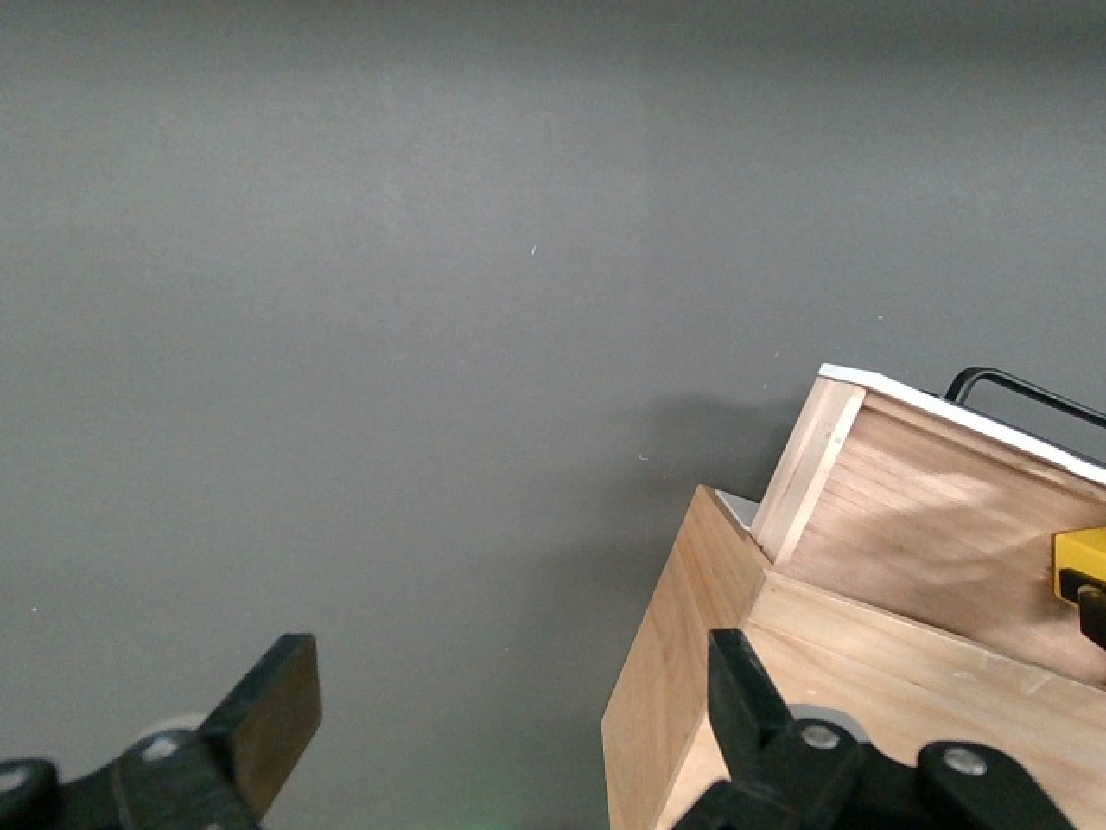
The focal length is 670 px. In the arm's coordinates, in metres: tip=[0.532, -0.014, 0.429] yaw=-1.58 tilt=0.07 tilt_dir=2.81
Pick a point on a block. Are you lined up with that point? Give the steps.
Block: at (1080, 564)
Spot straight below the gripper: (557, 418)
Gap right in the picture ≈ 0.344 m
Gap up in the picture ≈ -0.076 m
Picture right, in the arm's axes = (cos(yaw), sin(yaw)) = (cos(-1.58), sin(-1.58)) = (-0.009, -1.000)
Picture up, in the arm's axes = (-sin(yaw), cos(yaw)) = (1.000, -0.009)
Move = gap right * picture right + gap up * picture up = 0.344 * (-0.009, -1.000) + (-0.076) * (1.000, -0.009) = (-0.079, -0.343) m
Goal = tip + move = (0.532, -0.014) + (-0.079, -0.343) = (0.453, -0.357) m
Length of the move = sqrt((-0.079)^2 + (-0.343)^2) = 0.352 m
Lined up (within 0.02 m)? 0.352 >= 0.02, so no
